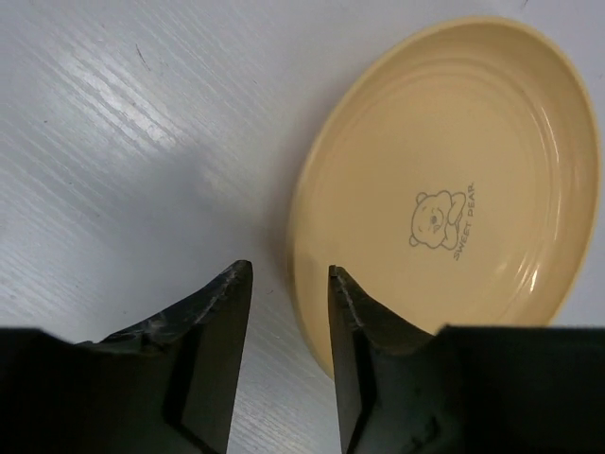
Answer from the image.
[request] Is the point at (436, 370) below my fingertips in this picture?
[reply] Yes.
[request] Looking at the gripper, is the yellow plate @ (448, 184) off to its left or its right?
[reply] Right.
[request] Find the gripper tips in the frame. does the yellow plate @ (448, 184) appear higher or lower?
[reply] Higher.
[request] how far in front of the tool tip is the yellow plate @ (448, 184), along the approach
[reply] 6.5 cm.
